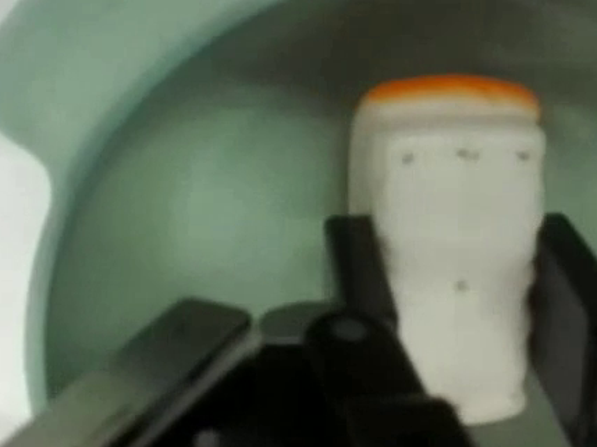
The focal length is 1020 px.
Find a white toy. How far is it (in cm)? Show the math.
Location: (454, 197)
Edge pixels: (377, 249), (536, 252)
Apparent size = sqrt((536 - 377)**2 + (252 - 249)**2) = 159 px
Physical size ~ 2.5 cm
Depth = focal length * physical size / apparent size = 1020 * 2.5 / 159 = 16.0 cm
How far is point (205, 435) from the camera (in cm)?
11.7
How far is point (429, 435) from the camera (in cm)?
9.7
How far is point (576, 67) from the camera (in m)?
0.166
